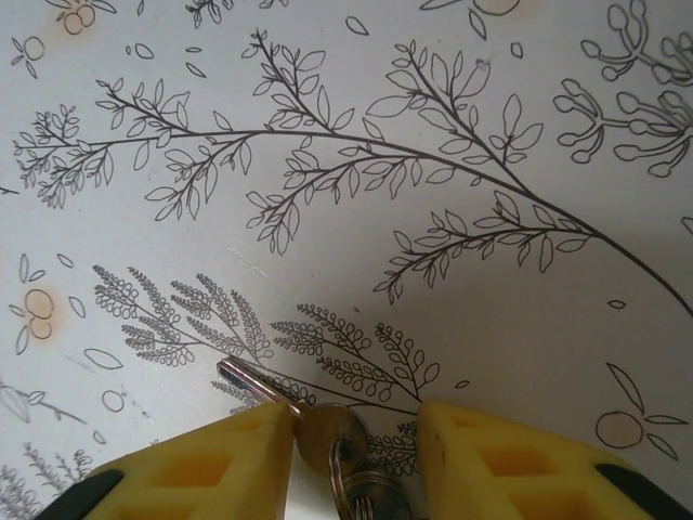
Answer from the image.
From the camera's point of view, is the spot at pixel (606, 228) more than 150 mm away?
no

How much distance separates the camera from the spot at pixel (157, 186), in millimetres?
100

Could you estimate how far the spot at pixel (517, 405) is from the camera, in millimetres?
88

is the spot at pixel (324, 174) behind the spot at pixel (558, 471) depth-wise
yes

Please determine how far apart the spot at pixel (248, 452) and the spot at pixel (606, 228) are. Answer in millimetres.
77

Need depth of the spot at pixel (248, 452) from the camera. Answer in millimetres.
69

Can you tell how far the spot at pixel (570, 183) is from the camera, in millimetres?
82

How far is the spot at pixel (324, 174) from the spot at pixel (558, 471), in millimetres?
68

